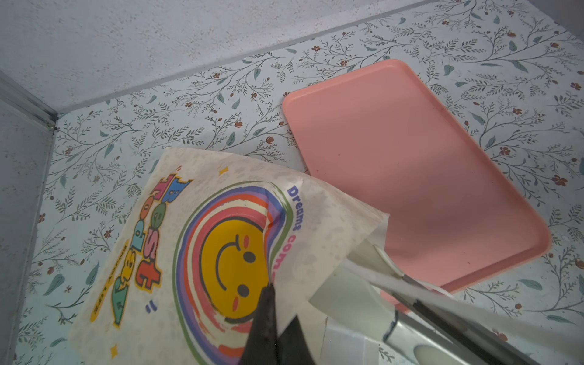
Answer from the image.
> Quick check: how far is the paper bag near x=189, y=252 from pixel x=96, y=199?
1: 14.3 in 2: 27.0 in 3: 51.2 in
1
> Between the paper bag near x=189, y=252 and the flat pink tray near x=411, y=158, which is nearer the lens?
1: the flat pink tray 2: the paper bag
2
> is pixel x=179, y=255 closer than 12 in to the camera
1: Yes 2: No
1
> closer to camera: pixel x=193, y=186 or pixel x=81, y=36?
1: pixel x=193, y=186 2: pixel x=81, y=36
1
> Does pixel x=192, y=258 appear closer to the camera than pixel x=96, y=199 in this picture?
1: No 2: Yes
2
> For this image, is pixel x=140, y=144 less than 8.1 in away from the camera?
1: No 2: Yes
1
